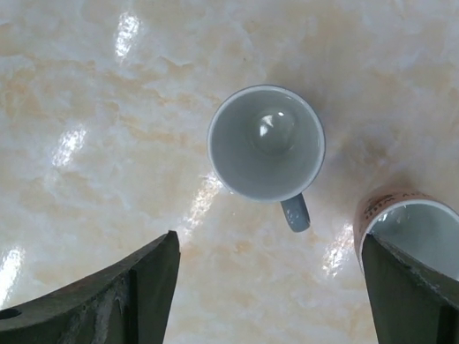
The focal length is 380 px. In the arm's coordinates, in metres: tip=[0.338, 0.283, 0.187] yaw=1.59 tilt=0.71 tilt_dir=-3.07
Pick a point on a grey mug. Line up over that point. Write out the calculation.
Grey mug: at (266, 143)
Spot straight below the gripper: (278, 202)
Error right in the image ≈ -0.014 m
Error up in the image ≈ 0.031 m
Image right, in the arm's axes = (cos(yaw), sin(yaw)) = (cos(1.59), sin(1.59)) = (-0.019, 1.000)
Image up, in the arm's axes = (-sin(yaw), cos(yaw)) = (-1.000, -0.019)
Move = error right · image right + error up · image up = -0.014 · (-0.019, 1.000) + 0.031 · (-1.000, -0.019) = (-0.031, -0.015) m
Target = tip + move = (0.338, 0.283) + (-0.031, -0.015) = (0.307, 0.268) m
Distance to move = √((-0.031)² + (-0.015)²) = 0.034 m
Lined up already (within 0.02 m)? 0.034 ≥ 0.02, so no
